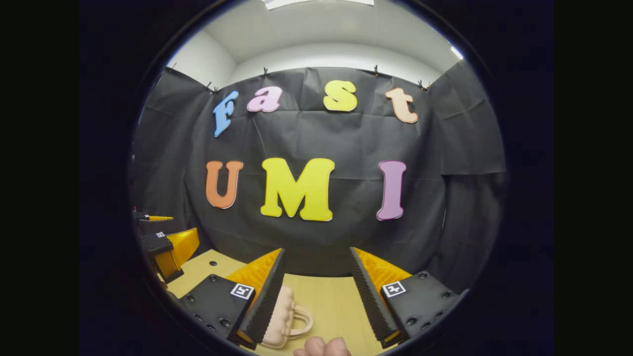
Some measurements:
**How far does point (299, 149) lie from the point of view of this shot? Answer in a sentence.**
Point (299, 149) sits about 792 mm away.

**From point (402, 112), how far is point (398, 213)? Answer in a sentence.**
My estimate is 649 mm.

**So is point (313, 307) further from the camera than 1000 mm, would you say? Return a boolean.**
false

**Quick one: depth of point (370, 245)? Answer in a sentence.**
The camera is 768 mm from point (370, 245).

